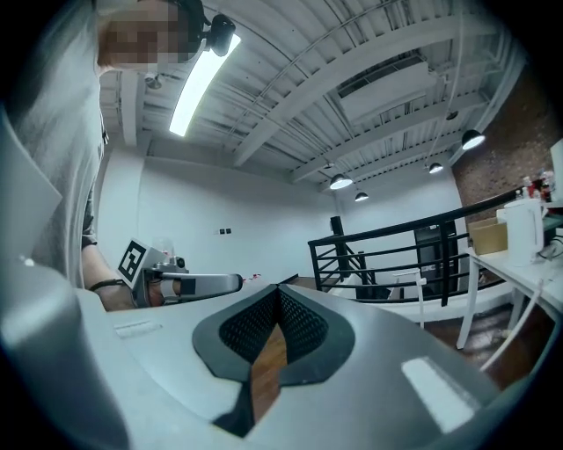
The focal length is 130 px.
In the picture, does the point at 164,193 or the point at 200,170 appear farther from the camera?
the point at 200,170

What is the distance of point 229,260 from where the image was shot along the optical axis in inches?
88.09

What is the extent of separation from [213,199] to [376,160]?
5073mm

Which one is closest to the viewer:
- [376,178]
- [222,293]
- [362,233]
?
[222,293]

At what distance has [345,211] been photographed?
622.8 centimetres

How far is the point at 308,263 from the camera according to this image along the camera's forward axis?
12.478ft

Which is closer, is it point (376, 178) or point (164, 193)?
point (164, 193)

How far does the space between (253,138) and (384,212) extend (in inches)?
232.25

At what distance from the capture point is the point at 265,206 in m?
3.116

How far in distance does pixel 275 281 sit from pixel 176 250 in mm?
2075

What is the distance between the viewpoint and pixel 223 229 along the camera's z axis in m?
2.298

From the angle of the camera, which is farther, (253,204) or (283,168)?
(283,168)

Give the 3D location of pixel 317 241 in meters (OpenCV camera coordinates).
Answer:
(0.496, 0.269, 1.668)

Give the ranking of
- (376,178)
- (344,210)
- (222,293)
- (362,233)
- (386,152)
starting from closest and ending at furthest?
(222,293), (362,233), (386,152), (376,178), (344,210)

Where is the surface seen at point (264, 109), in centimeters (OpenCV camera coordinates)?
(-22.5, -178.0, 177.7)

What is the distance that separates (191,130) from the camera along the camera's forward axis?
182.7 cm

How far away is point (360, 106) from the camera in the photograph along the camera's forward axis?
1436 millimetres

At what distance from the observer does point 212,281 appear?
0.148 m

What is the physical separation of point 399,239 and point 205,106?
726.7 cm

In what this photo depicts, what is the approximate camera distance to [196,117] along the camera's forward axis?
1.620 meters

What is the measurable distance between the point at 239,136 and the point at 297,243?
2.929m

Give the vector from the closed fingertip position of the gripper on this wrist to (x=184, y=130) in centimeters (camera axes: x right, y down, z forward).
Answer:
(-108.2, -109.5, 107.8)

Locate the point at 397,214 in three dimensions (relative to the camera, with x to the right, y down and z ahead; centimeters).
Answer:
(500.7, -26.6, 455.4)

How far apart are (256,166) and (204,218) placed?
1.825m

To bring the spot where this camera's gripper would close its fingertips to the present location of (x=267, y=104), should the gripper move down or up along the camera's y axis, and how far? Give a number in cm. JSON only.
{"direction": "up", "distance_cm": 186.4}

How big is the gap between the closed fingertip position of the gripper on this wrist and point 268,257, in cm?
286.0

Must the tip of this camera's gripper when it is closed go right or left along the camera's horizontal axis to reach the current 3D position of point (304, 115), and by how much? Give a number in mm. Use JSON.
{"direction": "right", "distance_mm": 476}
